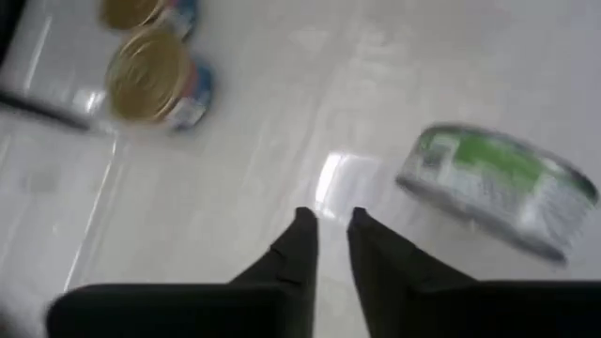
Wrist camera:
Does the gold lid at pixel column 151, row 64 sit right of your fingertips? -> No.
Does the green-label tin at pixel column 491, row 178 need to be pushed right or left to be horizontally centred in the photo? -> left
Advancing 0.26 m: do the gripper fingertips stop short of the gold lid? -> No.
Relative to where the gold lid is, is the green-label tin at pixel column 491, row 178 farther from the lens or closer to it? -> closer
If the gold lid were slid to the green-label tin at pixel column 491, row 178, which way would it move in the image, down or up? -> down
